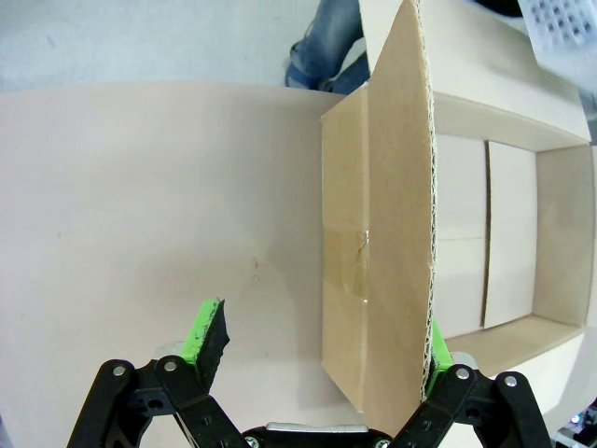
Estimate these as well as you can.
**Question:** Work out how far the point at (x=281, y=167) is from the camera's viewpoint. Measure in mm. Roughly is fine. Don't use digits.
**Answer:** three hundred thirty-eight millimetres

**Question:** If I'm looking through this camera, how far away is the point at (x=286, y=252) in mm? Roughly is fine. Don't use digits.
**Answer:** three hundred thirty-nine millimetres

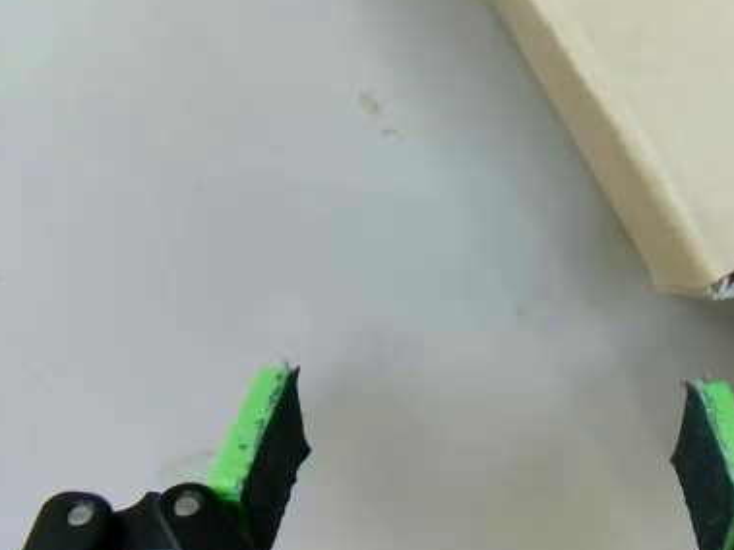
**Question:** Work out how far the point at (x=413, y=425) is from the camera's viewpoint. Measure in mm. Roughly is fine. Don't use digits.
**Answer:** two hundred forty-five millimetres

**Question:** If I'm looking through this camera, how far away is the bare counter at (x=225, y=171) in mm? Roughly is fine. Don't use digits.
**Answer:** two hundred sixty millimetres

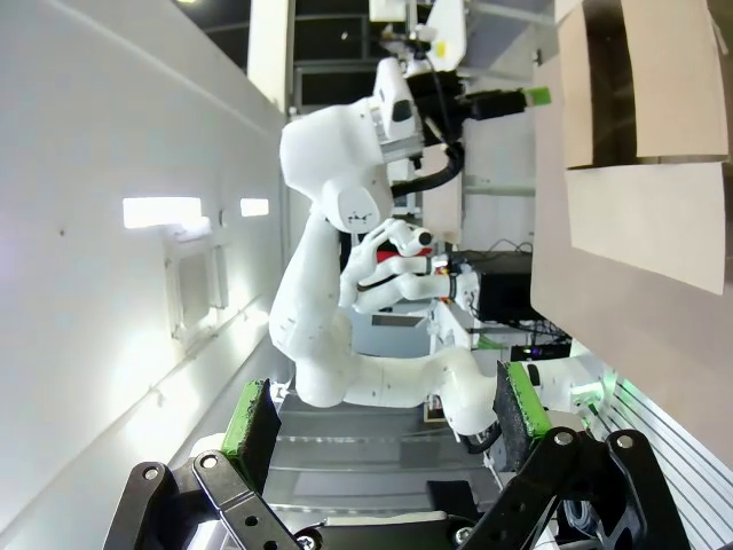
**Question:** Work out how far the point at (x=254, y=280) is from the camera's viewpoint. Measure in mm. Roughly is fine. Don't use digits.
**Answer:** three thousand five hundred ninety-one millimetres

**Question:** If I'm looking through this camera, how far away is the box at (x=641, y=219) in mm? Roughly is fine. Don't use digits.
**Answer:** three hundred ninety-seven millimetres

